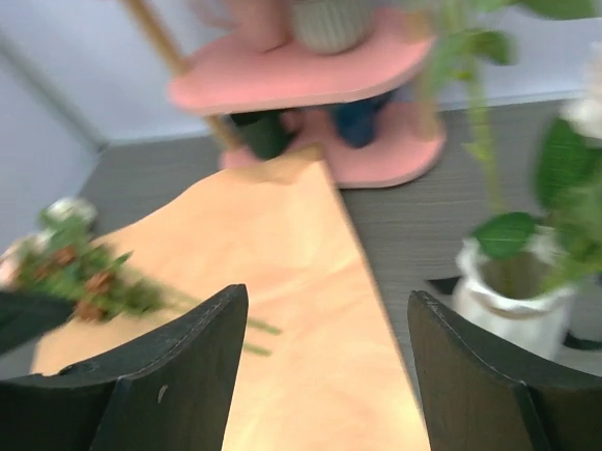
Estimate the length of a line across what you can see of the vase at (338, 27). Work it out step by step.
Actual span ≈ 9.9 cm
Endpoints: (292, 27), (371, 27)
Apparent span = 371 - 292 = 79 px
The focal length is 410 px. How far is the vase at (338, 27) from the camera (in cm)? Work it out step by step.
Depth = focal length × actual span / apparent span = 410 × 9.9 / 79 = 51.4 cm
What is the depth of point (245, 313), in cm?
14.6
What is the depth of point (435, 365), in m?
0.109
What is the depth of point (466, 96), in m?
0.681
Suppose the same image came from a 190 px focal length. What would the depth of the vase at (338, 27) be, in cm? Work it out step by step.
Depth = focal length × actual span / apparent span = 190 × 9.9 / 79 = 23.8 cm
